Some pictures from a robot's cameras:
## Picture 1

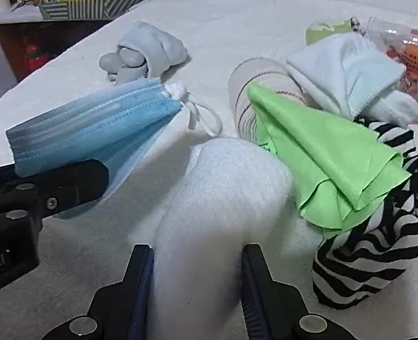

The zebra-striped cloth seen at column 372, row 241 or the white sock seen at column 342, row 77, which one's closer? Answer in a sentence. I'd say the zebra-striped cloth.
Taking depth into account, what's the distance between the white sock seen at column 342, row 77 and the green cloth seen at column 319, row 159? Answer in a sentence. I'd say 4.7 cm.
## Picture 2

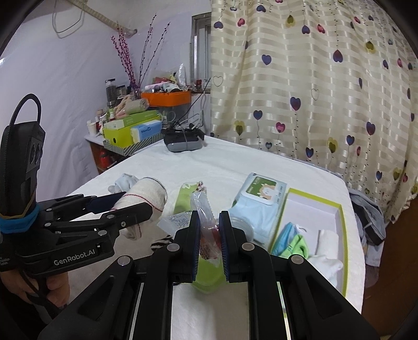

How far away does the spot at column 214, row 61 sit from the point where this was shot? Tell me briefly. Around 58.8 cm.
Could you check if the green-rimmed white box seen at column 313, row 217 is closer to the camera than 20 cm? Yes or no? No
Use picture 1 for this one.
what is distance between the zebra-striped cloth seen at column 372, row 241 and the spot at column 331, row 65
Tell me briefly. Looks like 9.3 cm.
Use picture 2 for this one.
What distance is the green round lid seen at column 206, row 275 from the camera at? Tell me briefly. Around 16.8 cm.
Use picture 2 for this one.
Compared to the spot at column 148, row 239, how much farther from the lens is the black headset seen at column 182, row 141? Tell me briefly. Around 29.6 cm, I think.
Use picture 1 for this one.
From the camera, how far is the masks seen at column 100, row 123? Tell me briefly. Roughly 15.4 cm.
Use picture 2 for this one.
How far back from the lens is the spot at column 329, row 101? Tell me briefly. 49.8 cm or so.
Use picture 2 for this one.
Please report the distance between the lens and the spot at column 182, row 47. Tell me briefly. Looks like 75.5 cm.
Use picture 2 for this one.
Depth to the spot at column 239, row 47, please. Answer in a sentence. It's roughly 53.8 cm from the lens.
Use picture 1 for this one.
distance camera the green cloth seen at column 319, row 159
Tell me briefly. Roughly 16.3 cm from the viewpoint.
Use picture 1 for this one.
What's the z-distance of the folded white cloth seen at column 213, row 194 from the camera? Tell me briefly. About 12.8 cm from the camera.
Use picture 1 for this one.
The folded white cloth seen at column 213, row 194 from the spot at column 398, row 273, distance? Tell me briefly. Around 8.8 cm, point to point.
